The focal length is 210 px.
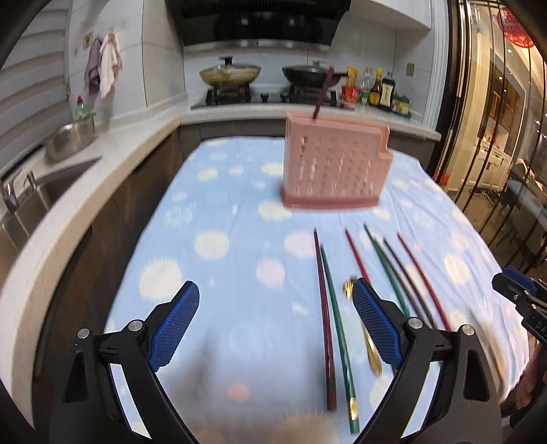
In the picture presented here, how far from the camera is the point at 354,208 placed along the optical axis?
0.349m

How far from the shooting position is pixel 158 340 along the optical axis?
0.061m

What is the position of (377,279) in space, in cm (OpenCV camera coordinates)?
(13.3, 7.4, 24.0)

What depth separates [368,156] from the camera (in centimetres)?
28.7

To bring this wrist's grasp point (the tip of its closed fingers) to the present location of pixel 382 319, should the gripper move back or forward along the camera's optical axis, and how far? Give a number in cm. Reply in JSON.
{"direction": "back", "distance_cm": 5.8}

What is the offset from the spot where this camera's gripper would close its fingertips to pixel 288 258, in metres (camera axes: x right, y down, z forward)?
(0.018, 0.012, 0.134)

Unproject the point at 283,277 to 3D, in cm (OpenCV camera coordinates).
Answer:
(1.2, 6.5, 24.2)

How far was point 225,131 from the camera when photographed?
0.779 m

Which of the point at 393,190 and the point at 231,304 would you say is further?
the point at 393,190

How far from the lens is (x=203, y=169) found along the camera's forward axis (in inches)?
17.16

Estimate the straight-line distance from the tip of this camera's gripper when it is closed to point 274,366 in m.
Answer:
0.106

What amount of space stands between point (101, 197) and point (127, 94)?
0.623 m

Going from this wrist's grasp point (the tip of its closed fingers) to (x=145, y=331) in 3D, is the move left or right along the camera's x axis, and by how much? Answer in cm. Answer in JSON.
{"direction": "left", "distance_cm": 4.9}

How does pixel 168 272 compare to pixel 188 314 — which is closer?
pixel 188 314

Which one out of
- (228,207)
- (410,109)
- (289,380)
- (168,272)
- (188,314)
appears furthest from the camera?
(410,109)

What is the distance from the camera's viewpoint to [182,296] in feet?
0.293

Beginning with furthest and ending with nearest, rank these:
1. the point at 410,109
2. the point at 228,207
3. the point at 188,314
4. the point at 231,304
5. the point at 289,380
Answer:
the point at 410,109, the point at 228,207, the point at 231,304, the point at 289,380, the point at 188,314

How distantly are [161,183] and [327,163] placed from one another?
553 millimetres

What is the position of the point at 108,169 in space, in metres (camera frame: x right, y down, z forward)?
(-0.353, -0.111, 0.339)

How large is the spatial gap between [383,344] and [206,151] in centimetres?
55.5

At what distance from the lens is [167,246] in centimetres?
26.8

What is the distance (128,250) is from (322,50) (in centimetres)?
142.6

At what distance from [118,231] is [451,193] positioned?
2891 millimetres

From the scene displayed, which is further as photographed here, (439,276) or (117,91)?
(117,91)

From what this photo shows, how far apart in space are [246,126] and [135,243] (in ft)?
1.947

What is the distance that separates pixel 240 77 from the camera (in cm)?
80.7

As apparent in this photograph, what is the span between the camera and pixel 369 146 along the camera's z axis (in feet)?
0.902
